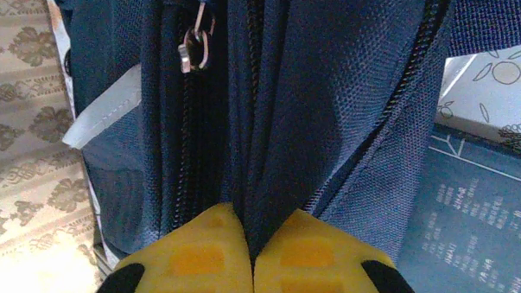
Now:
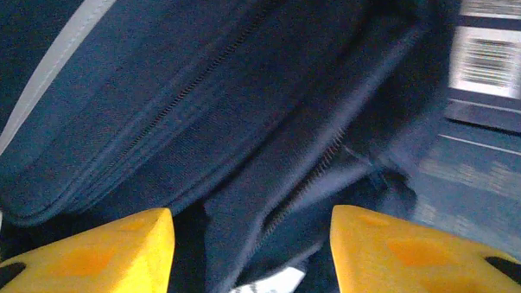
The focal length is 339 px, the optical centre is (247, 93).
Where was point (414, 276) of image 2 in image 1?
on the gripper
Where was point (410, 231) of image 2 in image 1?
on the gripper
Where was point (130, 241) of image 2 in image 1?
on the gripper
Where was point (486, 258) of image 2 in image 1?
on the gripper
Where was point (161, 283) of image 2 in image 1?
on the gripper
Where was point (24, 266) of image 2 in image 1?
on the gripper
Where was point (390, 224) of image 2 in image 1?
on the gripper
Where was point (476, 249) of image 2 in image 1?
on the gripper
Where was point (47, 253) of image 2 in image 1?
on the gripper
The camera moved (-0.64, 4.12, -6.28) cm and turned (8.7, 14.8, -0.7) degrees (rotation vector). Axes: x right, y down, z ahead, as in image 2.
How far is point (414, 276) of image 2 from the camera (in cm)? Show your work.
Match in image 1: it moves with the camera, so can't triangulate
Estimated depth ≈ 5.8 cm
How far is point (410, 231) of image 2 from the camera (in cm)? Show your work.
Match in image 1: it moves with the camera, so can't triangulate
Estimated depth ≈ 7.3 cm
